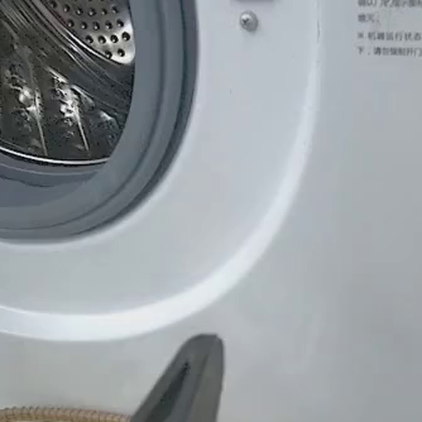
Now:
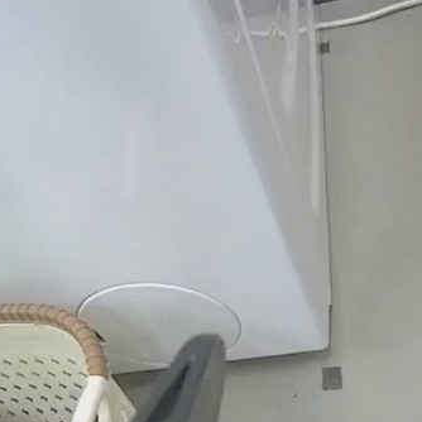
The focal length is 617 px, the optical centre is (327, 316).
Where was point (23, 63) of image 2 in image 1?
[302, 294]
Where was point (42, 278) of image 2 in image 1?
[228, 419]
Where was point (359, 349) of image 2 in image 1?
out of view
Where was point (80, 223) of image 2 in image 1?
[280, 392]
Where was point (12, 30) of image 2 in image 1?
[306, 276]
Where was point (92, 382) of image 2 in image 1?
out of view
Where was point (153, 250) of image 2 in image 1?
out of view
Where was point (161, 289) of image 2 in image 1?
out of view
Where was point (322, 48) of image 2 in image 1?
out of view
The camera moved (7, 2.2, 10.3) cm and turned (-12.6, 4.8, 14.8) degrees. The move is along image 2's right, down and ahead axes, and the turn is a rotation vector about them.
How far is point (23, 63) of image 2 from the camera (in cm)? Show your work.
Same point in image 1: (302, 294)
Lens distortion: small
Corrected for the turn = (302, 294) rotated by (12.6, -4.8, -14.8) degrees = (226, 170)
Shift in x = 226 - 23 = 203 px
Pixels from centre = 226 - 327 = -101 px
Depth = (focal length * move right - pixels from centre * move ahead) / shift = (617 * 7 - (-101) * 10.3) / 203 = (4319 - (-1040.3)) / 203 = 5359.3 / 203 = 26.4 cm
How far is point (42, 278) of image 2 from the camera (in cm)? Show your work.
Same point in image 1: (228, 419)
Lens distortion: small
Corrected for the turn = (228, 419) rotated by (12.6, -4.8, -14.8) degrees = (189, 313)
Shift in x = 189 - 42 = 147 px
Pixels from centre = 189 - 327 = -138 px
Depth = (focal length * move right - pixels from centre * move ahead) / shift = (617 * 7 - (-138) * 10.3) / 147 = (4319 - (-1421.4)) / 147 = 5740.4 / 147 = 39.1 cm
